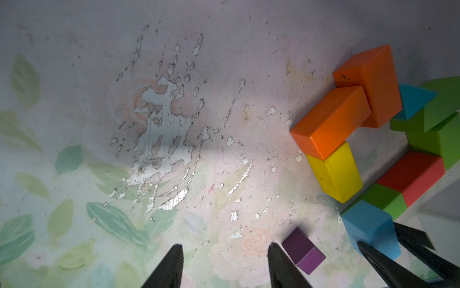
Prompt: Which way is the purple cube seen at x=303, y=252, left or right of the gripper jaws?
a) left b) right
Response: b) right

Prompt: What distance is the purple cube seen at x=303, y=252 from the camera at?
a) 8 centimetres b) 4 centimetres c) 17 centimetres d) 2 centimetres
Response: c) 17 centimetres

